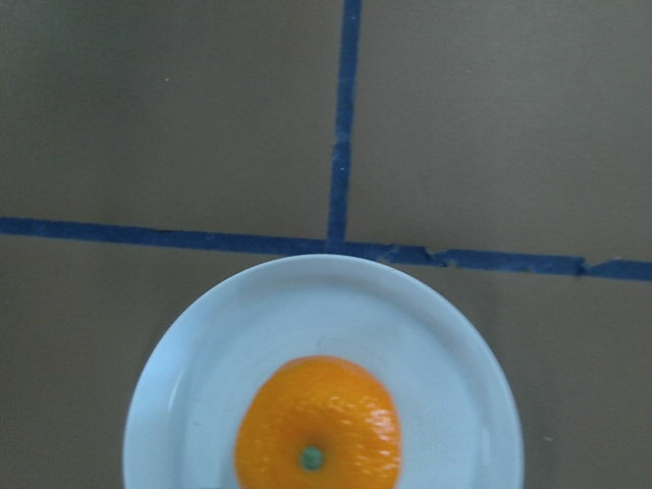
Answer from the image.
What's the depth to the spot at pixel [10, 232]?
264 mm
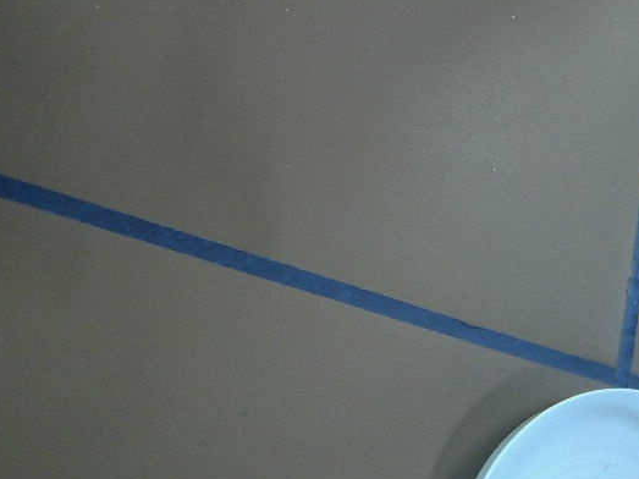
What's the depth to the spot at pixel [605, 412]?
295 mm
